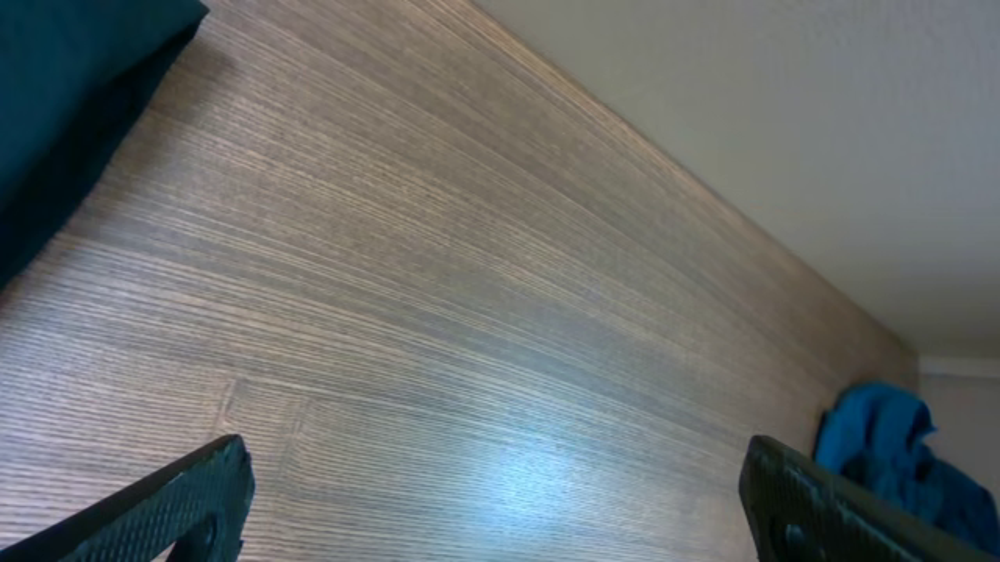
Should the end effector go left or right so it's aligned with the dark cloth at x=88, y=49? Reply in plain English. My answer: left.
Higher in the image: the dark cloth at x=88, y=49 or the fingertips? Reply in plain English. In the image, the dark cloth at x=88, y=49 appears higher than the fingertips.
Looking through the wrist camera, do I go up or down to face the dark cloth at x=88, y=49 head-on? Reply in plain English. Camera frame says up.
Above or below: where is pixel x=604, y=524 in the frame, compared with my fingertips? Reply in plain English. In the frame, pixel x=604, y=524 is below the fingertips.
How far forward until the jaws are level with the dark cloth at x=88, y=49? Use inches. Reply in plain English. The dark cloth at x=88, y=49 is 5.0 in ahead.
